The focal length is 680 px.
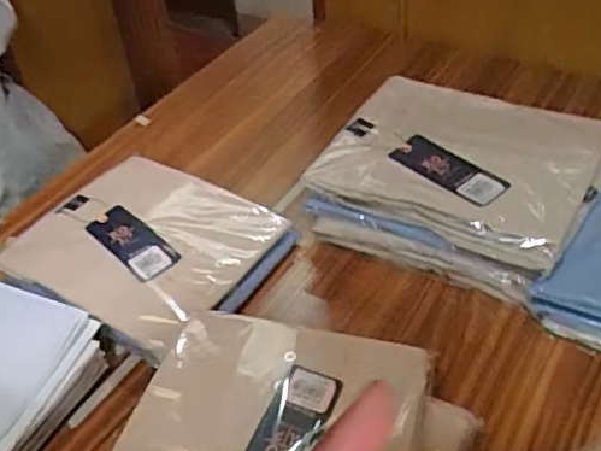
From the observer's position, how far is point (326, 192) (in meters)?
0.675

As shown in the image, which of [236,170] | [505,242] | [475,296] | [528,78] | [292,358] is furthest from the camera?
[528,78]

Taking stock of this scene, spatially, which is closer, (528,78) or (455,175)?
(455,175)

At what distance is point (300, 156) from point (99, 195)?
0.249 m

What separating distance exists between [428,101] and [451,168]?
12.1 centimetres

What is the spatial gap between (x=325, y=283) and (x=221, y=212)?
0.133m

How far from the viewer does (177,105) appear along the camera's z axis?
37.63 inches

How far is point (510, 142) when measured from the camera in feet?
2.301

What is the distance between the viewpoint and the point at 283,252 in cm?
71.9

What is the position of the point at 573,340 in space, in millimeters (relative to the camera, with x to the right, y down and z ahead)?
(243, 102, 612)

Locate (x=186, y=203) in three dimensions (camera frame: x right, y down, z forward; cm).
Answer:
(-12.1, -2.4, 71.7)

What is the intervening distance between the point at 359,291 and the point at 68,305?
28.3cm

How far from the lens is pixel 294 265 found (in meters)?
0.730

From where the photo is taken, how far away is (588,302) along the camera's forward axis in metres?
0.584

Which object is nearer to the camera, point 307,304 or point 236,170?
point 307,304

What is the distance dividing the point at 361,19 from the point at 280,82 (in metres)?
0.213

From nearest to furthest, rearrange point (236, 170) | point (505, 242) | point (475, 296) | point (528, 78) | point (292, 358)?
point (292, 358) < point (505, 242) < point (475, 296) < point (236, 170) < point (528, 78)

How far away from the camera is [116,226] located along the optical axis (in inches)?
28.16

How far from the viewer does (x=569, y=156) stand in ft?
2.232

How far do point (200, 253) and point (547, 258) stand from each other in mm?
326

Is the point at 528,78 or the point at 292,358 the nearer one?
the point at 292,358

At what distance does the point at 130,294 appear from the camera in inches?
25.25

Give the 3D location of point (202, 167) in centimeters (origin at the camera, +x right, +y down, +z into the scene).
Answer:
(-12.4, -7.5, 86.4)
